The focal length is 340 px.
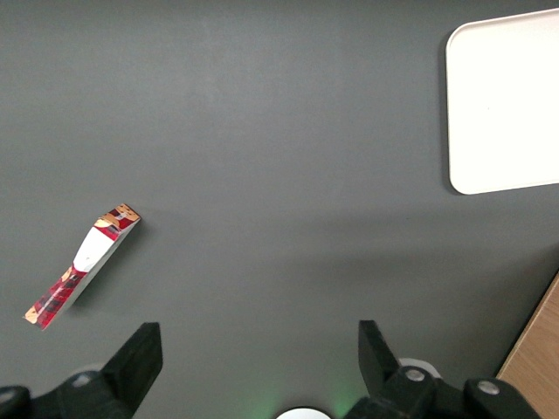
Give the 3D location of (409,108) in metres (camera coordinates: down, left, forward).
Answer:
(-0.172, -0.207, 0.550)

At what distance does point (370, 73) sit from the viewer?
539 mm

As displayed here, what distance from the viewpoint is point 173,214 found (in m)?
0.607

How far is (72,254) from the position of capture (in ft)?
2.074

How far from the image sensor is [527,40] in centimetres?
52.0

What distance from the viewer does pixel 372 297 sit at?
0.634 m

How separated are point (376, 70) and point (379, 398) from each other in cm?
54.3

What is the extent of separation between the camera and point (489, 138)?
1.827 ft

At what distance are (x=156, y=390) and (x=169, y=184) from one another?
43.8 cm

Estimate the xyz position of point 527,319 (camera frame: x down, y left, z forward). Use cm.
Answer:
(19.8, -46.3, 63.6)

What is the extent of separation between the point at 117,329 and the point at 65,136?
1.235 ft

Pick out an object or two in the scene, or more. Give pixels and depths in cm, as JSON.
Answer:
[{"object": "whole box", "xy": [83, 266], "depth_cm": 54.0}]

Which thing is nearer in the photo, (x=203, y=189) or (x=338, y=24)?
(x=338, y=24)

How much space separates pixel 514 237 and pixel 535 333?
178 millimetres

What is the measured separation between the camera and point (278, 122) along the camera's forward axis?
1.844 ft

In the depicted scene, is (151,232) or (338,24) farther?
(151,232)

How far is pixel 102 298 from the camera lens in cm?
65.3
